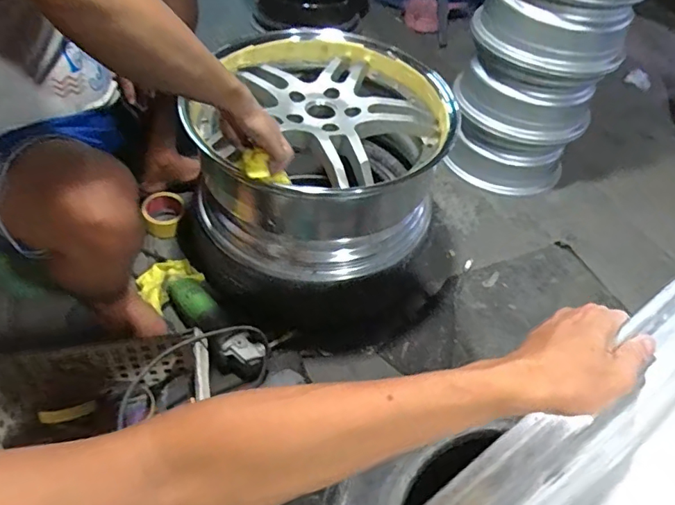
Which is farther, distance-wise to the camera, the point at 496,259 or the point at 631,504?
the point at 496,259

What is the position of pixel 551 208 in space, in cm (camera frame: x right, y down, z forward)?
(55.0, -11.3, 130.5)

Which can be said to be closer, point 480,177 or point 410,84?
point 410,84

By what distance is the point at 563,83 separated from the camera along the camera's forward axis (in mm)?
1195

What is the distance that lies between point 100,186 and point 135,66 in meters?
0.146

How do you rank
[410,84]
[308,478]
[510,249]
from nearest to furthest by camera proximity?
[308,478] < [410,84] < [510,249]

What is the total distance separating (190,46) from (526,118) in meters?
0.928

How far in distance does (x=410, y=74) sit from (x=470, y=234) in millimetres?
406

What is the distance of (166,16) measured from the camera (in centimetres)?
53.8

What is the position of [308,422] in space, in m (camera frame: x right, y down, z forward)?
(-0.018, 0.109, 0.325)

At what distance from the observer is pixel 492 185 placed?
134.6 centimetres

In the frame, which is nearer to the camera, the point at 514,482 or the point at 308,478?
the point at 308,478

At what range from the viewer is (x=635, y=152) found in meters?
1.537

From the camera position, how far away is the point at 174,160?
3.822ft

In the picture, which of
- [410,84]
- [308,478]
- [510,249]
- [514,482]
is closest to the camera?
[308,478]

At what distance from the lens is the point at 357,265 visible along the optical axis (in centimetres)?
92.4

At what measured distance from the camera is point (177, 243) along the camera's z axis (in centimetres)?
111.7

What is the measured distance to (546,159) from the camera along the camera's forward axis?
1.323 meters

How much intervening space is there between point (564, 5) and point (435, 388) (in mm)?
1062

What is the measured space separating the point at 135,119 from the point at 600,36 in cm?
99.0

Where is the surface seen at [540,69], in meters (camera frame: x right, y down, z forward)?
(0.473, -0.428, 1.184)

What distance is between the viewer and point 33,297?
974 millimetres

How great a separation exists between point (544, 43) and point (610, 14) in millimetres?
134
